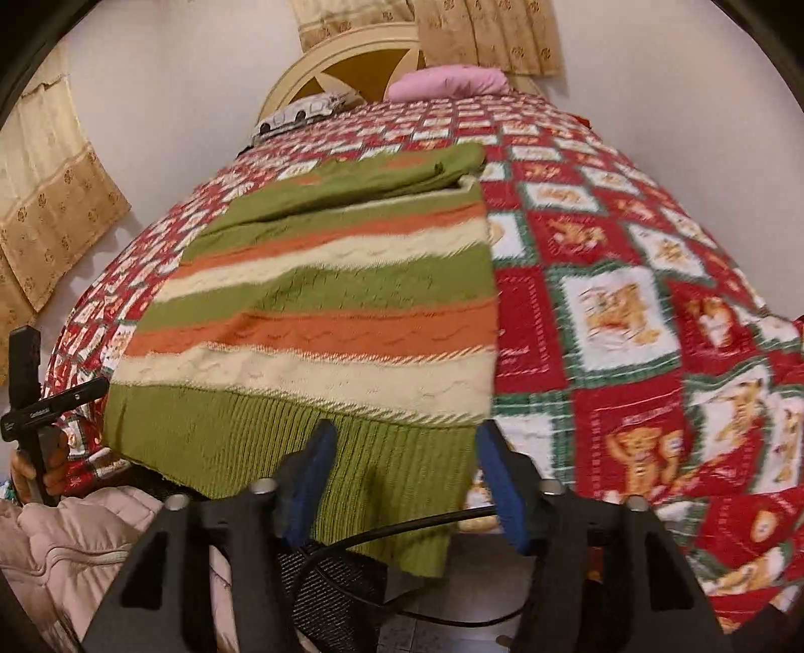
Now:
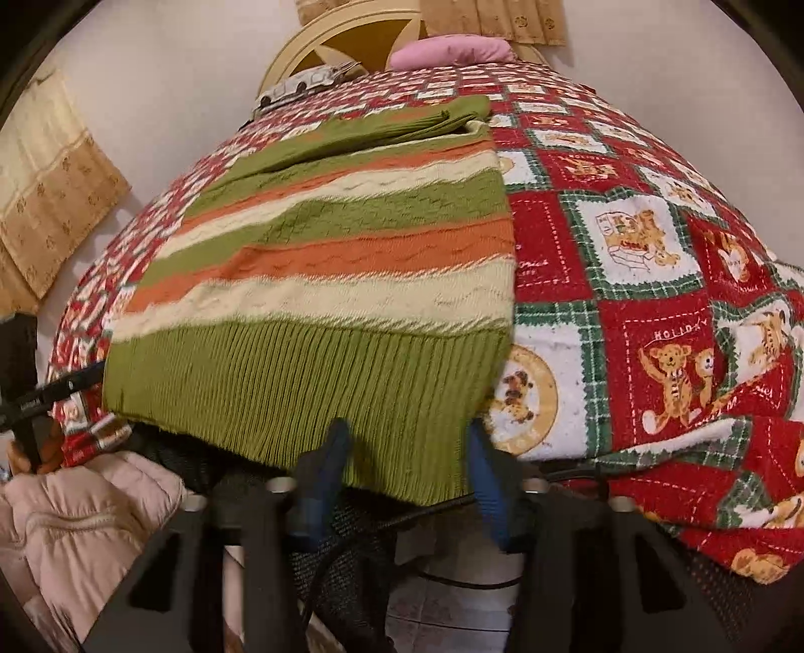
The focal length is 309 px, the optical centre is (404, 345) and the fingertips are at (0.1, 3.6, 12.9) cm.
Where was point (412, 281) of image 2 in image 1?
[399, 367]
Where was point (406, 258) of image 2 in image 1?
[394, 342]
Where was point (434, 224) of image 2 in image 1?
[422, 306]
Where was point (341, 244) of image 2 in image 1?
[334, 319]
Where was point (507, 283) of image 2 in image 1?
[487, 377]
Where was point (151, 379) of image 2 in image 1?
[153, 431]
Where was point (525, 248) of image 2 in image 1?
[507, 334]
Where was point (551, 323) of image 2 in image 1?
[526, 413]
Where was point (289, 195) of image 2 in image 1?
[284, 253]
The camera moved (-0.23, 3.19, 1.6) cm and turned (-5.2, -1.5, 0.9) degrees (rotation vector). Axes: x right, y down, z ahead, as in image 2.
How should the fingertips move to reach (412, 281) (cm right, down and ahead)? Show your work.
In image 1: (399, 367)
Lens distortion: small
Corrected for the turn = (399, 367) rotated by (5.2, 1.5, -0.9) degrees = (407, 339)
Disparity in y = 339 - 281 = 58 px
Pixels from centre = 339 - 345 = -6 px
Depth = (focal length * move down - pixels from centre * move ahead) / disparity = (309 * 3.19 - (-6) * 1.6) / 58 = (985.71 - (-9.6)) / 58 = 995.31 / 58 = 17.2 cm
Right of the camera = (x - centre x) * depth / focal length = (412 - 404) * 17.2 / 309 = 0.4 cm
Down from the camera = (y - centre y) * depth / focal length = (281 - 345) * 17.2 / 309 = -3.6 cm
From the fingertips = (right, down, depth) - fingertips = (0.4, -3.6, 17.2) - (0.1, 3.6, 12.9) = (0.3, -7.2, 4.3) cm
Between the fingers? no
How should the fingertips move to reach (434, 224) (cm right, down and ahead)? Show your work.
In image 1: (422, 306)
Lens distortion: too large to triangulate
Depth by eye ~ 18.4 cm
Right of the camera ~ 1.9 cm
Down from the camera ~ -7.6 cm
From the fingertips = (right, down, depth) - fingertips = (1.9, -7.6, 18.4) - (0.1, 3.6, 12.9) = (1.8, -11.2, 5.5) cm
Between the fingers? no
